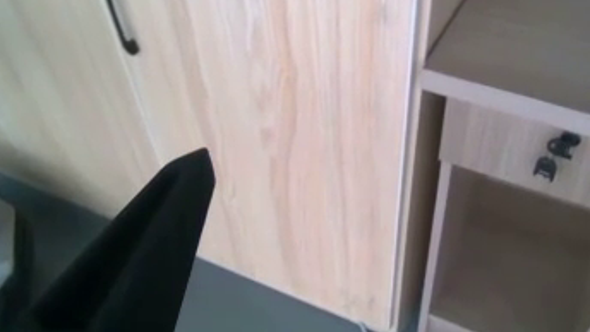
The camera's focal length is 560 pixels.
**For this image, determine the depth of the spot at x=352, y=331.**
~110.9 cm

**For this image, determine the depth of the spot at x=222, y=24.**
~71.0 cm

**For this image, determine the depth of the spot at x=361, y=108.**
~68.8 cm

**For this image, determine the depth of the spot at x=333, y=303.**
~104.6 cm

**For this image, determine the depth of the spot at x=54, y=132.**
~111.0 cm

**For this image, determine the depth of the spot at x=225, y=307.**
~116.9 cm

